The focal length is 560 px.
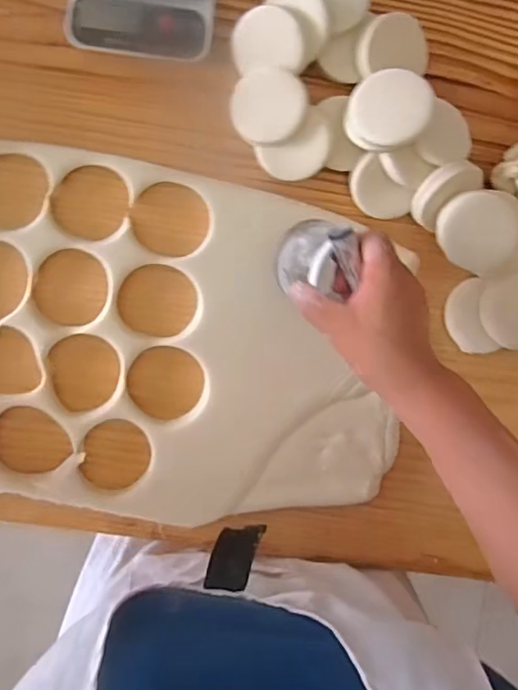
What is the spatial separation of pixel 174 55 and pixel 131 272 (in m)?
0.201

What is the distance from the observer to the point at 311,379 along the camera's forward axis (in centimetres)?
53.8

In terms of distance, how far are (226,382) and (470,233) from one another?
0.853 feet

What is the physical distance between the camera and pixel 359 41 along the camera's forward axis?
0.467 metres

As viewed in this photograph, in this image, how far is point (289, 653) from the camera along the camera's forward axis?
0.875 ft

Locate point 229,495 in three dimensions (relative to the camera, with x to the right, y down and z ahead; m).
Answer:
(-0.027, 0.131, 0.538)

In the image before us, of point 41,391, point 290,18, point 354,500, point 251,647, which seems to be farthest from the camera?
point 354,500

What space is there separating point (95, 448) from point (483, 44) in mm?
535

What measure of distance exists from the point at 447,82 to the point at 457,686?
1.578ft

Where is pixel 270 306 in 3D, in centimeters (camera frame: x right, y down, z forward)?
(1.1, -3.9, 52.6)

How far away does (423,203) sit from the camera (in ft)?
1.631

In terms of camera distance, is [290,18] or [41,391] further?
[41,391]

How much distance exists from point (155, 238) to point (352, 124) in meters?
0.206

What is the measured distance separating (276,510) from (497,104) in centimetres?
43.9

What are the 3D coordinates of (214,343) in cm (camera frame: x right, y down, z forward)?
(-4.1, -0.5, 52.4)

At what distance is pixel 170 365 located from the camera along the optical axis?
0.521m

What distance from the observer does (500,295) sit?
1.727 ft

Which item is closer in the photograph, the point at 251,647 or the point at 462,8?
the point at 251,647

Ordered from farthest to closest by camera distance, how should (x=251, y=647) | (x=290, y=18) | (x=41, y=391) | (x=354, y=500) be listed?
(x=354, y=500) → (x=41, y=391) → (x=290, y=18) → (x=251, y=647)

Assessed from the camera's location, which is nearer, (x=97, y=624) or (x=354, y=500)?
(x=97, y=624)

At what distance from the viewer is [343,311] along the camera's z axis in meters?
0.382

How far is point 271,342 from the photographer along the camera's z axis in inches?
20.91

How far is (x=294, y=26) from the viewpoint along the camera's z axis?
0.450 metres
